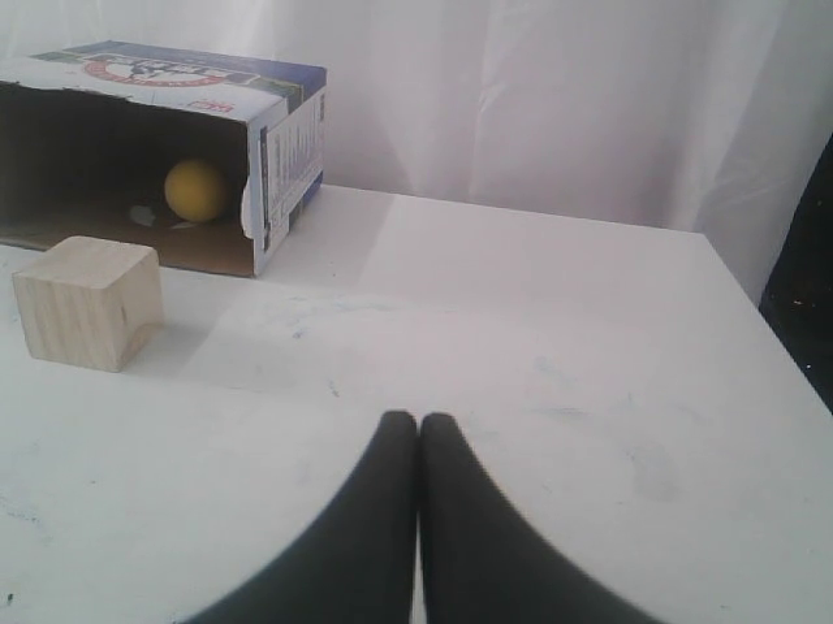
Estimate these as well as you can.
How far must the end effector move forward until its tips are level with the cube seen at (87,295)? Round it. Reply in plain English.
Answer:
In the pointing direction, the distance still to close between the jaws and the cube seen at (87,295) is 10 inches.
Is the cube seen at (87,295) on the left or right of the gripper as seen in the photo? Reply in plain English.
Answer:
To center on the cube seen at (87,295), the arm must translate left.
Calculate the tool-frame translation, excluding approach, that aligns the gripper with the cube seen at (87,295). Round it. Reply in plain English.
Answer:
The alignment correction needed for the cube seen at (87,295) in the gripper's frame is 8 inches left and 3 inches down.
